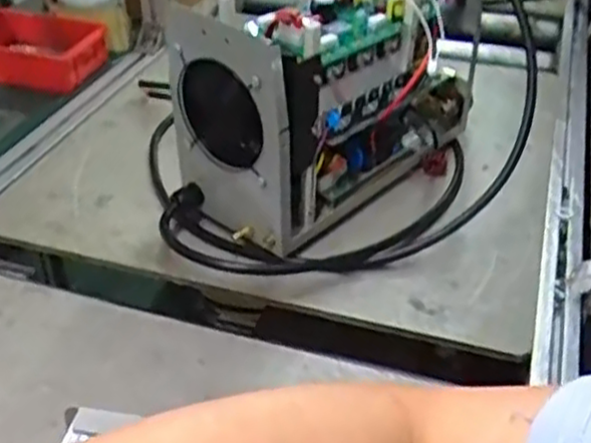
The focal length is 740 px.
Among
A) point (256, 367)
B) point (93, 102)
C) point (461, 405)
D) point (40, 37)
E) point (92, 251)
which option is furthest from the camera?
point (40, 37)

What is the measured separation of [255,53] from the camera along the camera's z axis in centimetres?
63.2

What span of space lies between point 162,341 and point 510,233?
1.289 feet

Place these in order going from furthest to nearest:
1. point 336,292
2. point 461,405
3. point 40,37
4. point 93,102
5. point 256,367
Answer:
point 40,37, point 93,102, point 336,292, point 256,367, point 461,405

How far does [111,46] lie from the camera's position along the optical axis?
118.3 centimetres

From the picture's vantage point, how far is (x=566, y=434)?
22.6 cm

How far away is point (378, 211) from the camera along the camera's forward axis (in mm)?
845

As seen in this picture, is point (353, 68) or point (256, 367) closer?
point (256, 367)

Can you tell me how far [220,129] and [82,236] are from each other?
0.210 metres

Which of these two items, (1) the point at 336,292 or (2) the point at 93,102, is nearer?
(1) the point at 336,292

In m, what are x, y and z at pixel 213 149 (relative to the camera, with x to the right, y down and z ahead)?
(-0.082, -0.072, 0.734)

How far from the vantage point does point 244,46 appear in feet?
2.094

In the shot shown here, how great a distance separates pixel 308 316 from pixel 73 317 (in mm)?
220

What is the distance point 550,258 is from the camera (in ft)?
2.472

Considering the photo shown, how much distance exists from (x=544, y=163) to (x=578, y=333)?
0.909 ft

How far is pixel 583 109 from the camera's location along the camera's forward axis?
1029 millimetres

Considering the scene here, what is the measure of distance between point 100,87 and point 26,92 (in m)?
0.109

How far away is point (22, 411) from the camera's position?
1.996ft

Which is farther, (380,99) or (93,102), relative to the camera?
(93,102)

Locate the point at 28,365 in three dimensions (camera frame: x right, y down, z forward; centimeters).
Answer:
(-23.4, 12.6, 65.1)

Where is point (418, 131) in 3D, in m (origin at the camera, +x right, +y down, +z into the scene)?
(0.153, -0.111, 0.910)

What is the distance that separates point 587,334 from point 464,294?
11.9 centimetres

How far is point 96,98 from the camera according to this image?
103.1 cm
